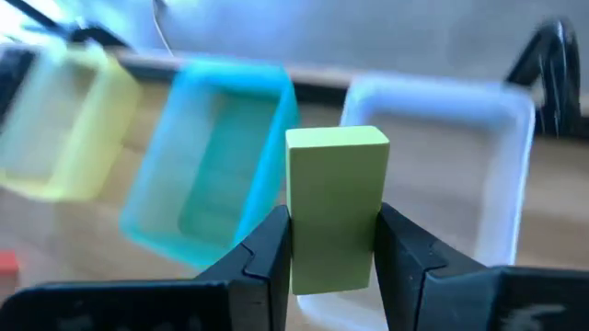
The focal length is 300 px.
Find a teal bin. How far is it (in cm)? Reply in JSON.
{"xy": [203, 194], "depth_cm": 33.7}
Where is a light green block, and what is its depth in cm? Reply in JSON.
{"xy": [336, 155], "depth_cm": 8.4}
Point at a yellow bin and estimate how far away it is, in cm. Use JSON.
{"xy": [70, 113], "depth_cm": 43.3}
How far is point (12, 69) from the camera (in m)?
0.486
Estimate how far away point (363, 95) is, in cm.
25.2
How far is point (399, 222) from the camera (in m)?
0.088
